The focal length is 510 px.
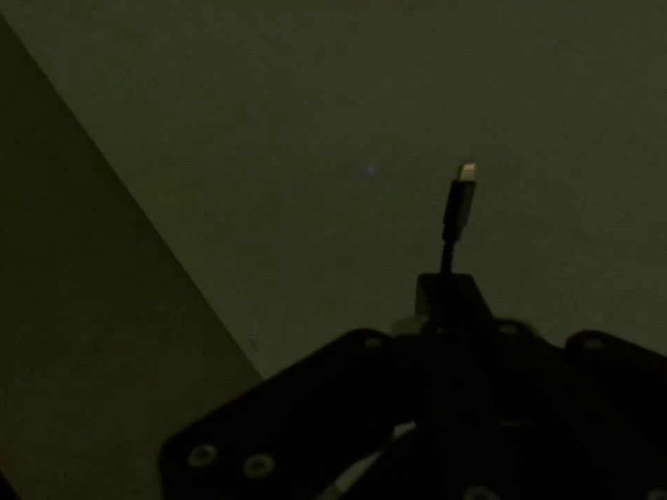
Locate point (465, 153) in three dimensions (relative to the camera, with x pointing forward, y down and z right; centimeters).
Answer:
(21.1, -4.0, 5.5)

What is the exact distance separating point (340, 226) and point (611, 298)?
0.118 meters

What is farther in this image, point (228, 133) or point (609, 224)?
point (228, 133)

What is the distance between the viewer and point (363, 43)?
0.213 metres

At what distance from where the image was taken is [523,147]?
0.677ft

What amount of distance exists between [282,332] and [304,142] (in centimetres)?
8.6

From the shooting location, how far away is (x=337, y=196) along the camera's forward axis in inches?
8.76

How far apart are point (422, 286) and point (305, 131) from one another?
0.096 metres

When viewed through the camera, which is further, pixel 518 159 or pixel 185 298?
pixel 185 298

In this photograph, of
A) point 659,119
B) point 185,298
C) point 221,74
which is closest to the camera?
point 659,119

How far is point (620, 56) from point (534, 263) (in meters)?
0.088

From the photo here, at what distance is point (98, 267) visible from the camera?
0.290 metres

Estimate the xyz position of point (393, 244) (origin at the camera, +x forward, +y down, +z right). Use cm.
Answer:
(22.1, -0.2, 2.6)

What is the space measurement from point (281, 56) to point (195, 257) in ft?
0.319

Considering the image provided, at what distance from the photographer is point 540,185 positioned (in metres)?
0.207

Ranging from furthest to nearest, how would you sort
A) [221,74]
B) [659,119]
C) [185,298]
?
[185,298]
[221,74]
[659,119]

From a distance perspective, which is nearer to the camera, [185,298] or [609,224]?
[609,224]

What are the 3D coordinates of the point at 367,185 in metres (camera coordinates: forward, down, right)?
(0.220, -0.028, 0.015)

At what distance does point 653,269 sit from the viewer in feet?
0.667

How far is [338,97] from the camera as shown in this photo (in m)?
0.217

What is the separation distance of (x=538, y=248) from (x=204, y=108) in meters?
0.156

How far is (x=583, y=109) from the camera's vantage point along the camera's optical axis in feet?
0.658

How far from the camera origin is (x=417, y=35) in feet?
0.684
